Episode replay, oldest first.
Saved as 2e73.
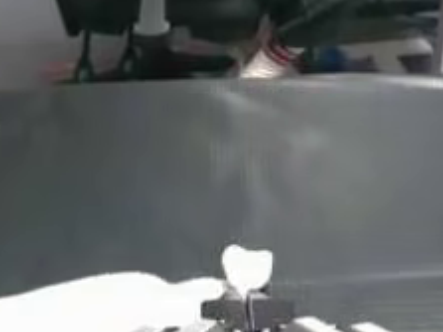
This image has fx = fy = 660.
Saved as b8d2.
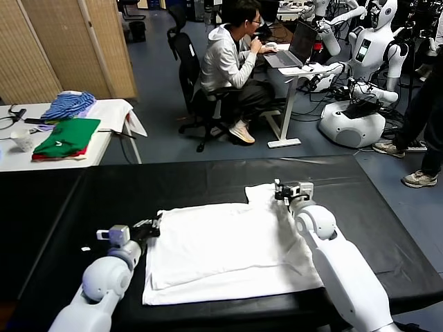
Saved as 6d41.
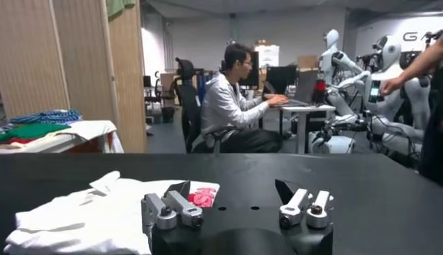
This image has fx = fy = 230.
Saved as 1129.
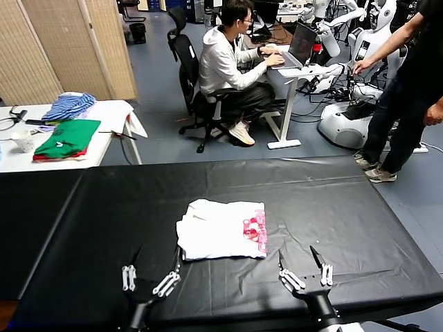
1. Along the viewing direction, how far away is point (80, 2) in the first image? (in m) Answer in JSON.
{"estimate_m": 1.46}
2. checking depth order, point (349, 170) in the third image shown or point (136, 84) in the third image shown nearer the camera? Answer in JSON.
{"estimate": "point (349, 170) in the third image shown"}
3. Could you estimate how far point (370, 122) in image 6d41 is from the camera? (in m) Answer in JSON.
{"estimate_m": 1.35}
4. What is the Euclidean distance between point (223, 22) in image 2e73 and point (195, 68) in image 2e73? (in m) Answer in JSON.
{"estimate_m": 0.14}
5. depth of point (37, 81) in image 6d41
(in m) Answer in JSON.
{"estimate_m": 2.12}
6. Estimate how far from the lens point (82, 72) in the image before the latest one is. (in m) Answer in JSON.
{"estimate_m": 2.19}
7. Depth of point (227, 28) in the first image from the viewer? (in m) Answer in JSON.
{"estimate_m": 1.38}
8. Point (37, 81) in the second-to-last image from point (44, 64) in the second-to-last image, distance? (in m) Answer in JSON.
{"estimate_m": 0.18}
